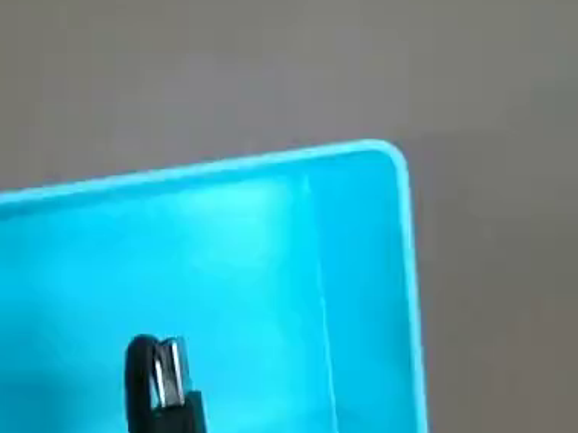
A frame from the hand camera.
Query: How far does the camera sit from the point at (292, 237) in centimetres?
Result: 32.8 centimeters
Query: How far does the camera sit from the plug near (170, 372) in centimetres?
Result: 13.8 centimeters
Query: How far does the camera sit from the point at (285, 38) in centimetres?
Result: 31.9 centimeters
Query: How far does the camera sit from the point at (263, 381) in centimetres?
Result: 32.9 centimeters
Query: How far does the camera sit from the point at (522, 182) in centimetres?
Result: 35.8 centimeters
Query: How far does the camera sit from the point at (430, 119) in centimetres?
Result: 34.2 centimeters
Query: Please give distance of the plug near (170, 372) from the point at (263, 426). In centimetres, please.
Result: 21.0 centimeters
Query: I'd like the distance from the camera to the point at (459, 340). In centimetres, please.
Result: 35.6 centimeters
